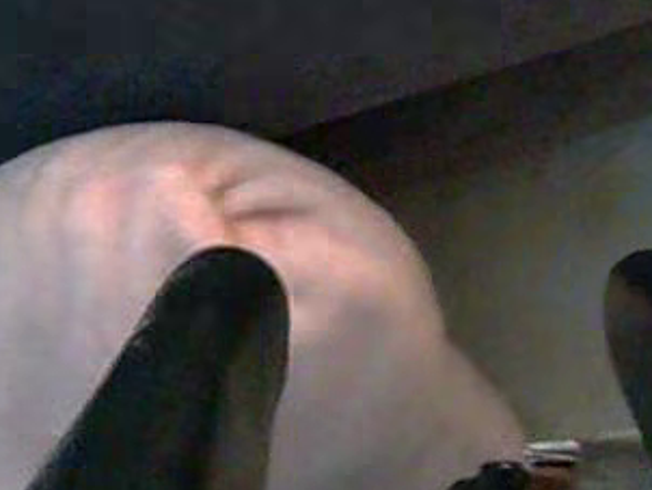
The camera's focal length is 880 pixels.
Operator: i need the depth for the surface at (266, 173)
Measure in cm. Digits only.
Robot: 17.9
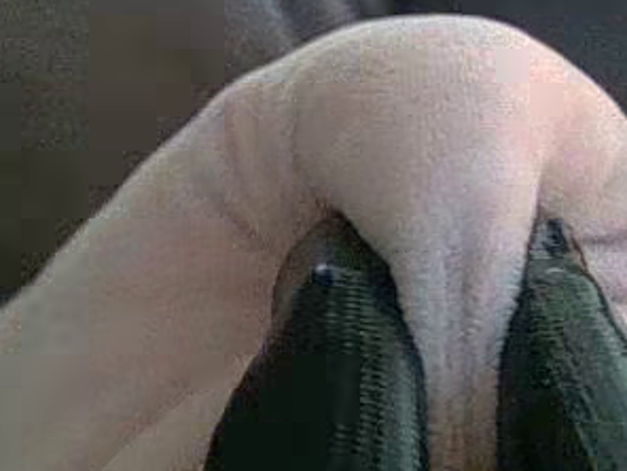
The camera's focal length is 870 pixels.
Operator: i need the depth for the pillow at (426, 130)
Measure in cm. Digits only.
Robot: 8.1
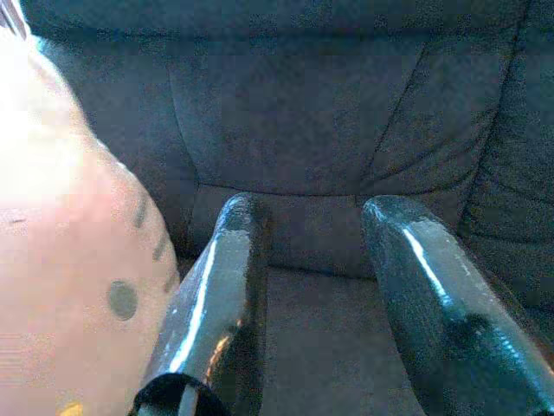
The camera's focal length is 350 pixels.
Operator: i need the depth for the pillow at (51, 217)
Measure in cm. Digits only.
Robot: 27.0
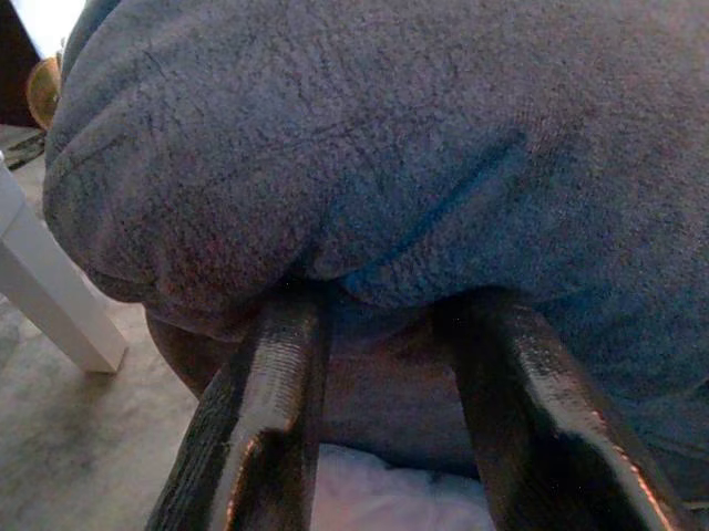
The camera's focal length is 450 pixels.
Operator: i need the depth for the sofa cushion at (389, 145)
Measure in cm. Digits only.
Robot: 7.0
